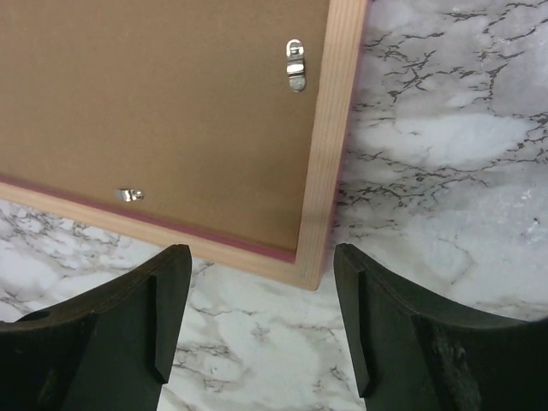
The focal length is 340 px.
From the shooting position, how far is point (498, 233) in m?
0.167

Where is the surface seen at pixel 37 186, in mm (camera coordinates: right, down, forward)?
(-187, -17, 260)

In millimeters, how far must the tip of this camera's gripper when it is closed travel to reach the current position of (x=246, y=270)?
60

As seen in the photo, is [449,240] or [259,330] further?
[259,330]

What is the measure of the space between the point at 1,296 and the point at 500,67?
472mm

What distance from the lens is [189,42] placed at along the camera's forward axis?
0.582ft

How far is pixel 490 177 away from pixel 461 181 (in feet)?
0.041

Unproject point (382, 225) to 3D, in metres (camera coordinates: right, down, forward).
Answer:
(0.059, 0.010, 0.187)

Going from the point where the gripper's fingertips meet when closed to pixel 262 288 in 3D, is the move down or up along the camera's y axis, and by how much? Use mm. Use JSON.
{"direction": "down", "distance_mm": 36}

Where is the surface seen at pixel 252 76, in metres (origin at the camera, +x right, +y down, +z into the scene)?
(-0.012, -0.067, 0.173)

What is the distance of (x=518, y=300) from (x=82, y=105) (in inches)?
11.11

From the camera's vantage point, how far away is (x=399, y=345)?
2.92 inches

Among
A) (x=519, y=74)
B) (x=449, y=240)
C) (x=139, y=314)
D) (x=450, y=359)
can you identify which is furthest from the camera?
(x=449, y=240)

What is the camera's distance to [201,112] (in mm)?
189

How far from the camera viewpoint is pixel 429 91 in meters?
0.156

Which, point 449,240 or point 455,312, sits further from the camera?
point 449,240

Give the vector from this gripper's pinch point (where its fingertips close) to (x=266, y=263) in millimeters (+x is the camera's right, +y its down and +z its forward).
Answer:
(0, 13, 49)

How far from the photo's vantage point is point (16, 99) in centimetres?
23.5

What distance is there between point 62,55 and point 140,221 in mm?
115

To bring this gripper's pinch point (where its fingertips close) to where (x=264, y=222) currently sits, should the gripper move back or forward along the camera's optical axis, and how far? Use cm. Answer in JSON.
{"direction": "forward", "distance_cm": 5.2}

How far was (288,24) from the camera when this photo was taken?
15.8 cm

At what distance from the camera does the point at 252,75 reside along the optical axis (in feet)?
0.566

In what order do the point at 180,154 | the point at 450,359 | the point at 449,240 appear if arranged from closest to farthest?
the point at 450,359 < the point at 449,240 < the point at 180,154

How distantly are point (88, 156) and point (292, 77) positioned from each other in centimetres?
15.5

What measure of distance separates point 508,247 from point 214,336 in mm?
208

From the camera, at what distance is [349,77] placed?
150 mm
